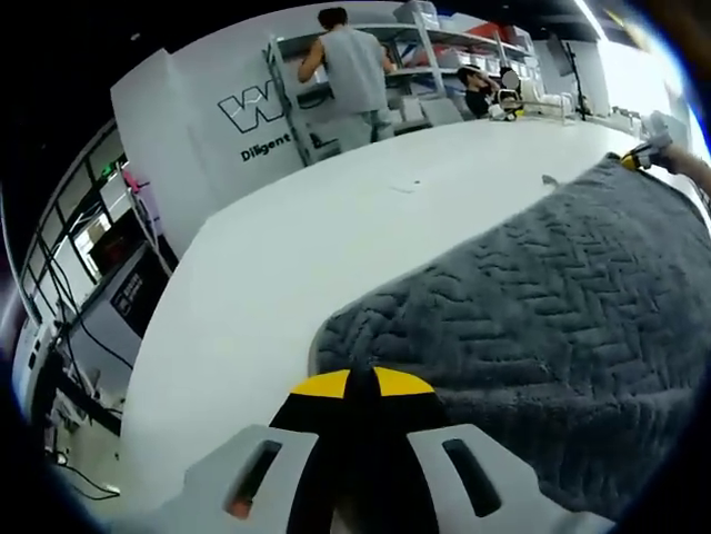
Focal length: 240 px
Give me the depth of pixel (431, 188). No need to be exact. Roughly 12 inches from the viewpoint.
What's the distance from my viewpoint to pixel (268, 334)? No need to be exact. I'd estimate 7 inches.
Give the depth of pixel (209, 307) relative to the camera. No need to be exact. Looks like 9 inches.
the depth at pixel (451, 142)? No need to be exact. Estimated at 22 inches.
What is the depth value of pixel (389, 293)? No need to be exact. Estimated at 6 inches.
